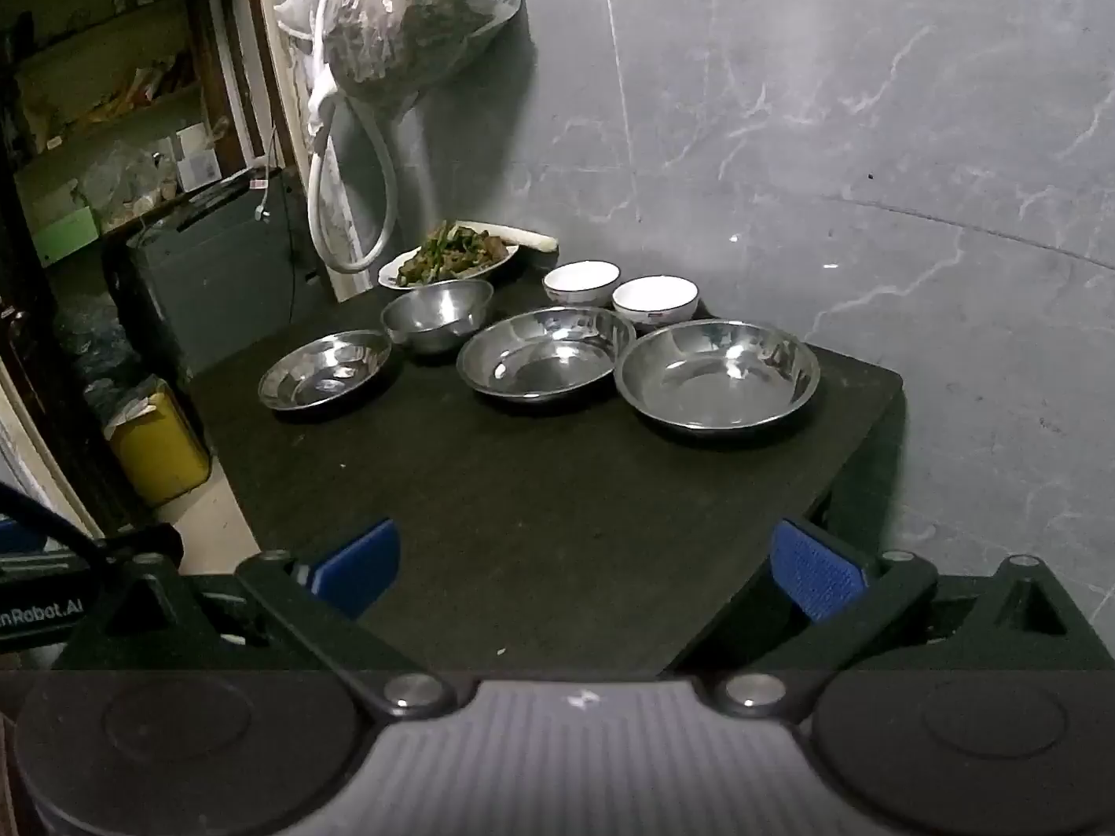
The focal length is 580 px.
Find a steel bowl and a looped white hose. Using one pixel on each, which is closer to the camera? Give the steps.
Steel bowl: pixel (706, 378), depth ≈ 48.9 cm
Looped white hose: pixel (323, 105), depth ≈ 71.3 cm
Compare the depths: 48.9 < 71.3
Closer to the camera: steel bowl
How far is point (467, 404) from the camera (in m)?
0.525
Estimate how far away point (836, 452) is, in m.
0.400
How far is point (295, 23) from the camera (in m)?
0.787
